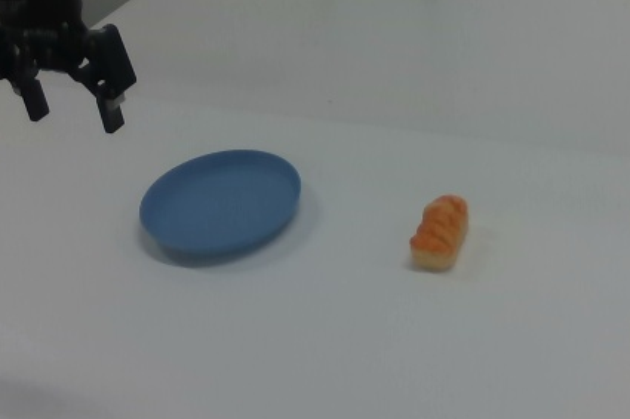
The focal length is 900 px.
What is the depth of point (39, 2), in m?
0.77
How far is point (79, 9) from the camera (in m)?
0.80
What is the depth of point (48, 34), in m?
0.81
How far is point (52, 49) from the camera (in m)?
0.80
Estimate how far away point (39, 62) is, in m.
0.83
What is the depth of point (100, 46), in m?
0.79
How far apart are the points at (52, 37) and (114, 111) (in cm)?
8.6
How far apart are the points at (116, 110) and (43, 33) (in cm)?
9.4
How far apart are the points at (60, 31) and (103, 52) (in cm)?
4.6
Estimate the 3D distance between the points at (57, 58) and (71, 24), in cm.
3.6
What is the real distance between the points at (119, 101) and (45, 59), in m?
0.08
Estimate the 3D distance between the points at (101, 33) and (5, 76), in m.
0.14
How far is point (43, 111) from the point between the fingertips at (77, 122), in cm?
4.4
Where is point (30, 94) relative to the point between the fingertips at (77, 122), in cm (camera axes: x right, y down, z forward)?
-4.5, -2.7, -0.2
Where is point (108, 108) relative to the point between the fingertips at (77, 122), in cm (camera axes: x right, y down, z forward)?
4.0, -1.1, -4.0
